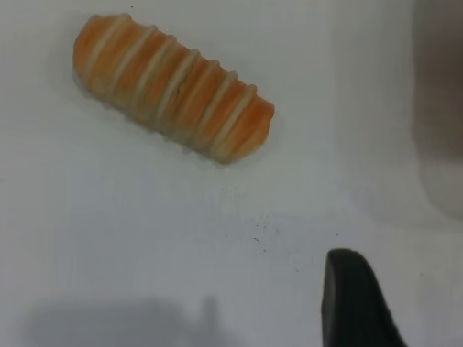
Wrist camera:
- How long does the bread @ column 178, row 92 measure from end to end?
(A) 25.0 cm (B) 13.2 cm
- (B) 13.2 cm
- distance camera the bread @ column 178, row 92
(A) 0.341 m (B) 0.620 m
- (A) 0.341 m
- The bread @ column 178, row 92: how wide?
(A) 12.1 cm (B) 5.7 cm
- (B) 5.7 cm
